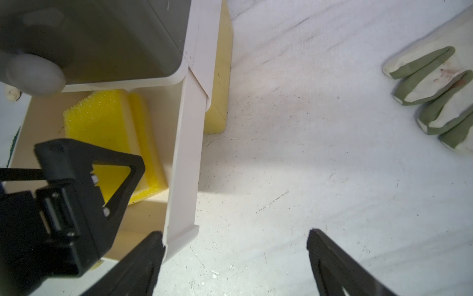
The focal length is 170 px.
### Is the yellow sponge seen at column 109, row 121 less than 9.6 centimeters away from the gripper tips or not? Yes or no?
No.

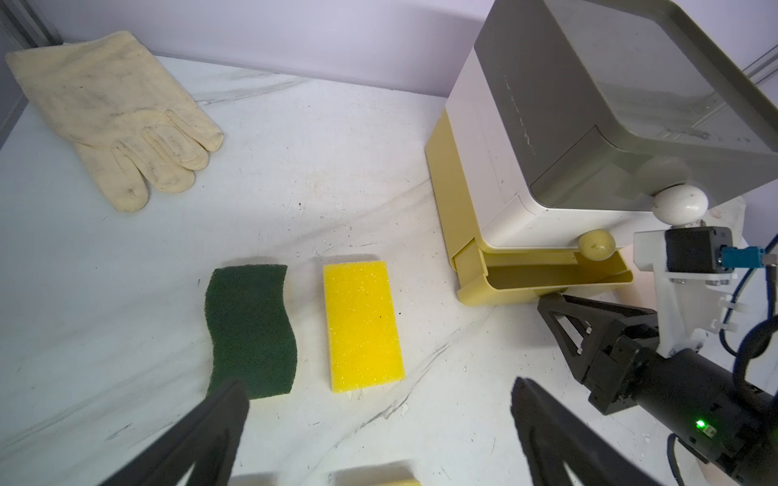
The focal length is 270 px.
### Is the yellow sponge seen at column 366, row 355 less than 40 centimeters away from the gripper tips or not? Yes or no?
Yes.

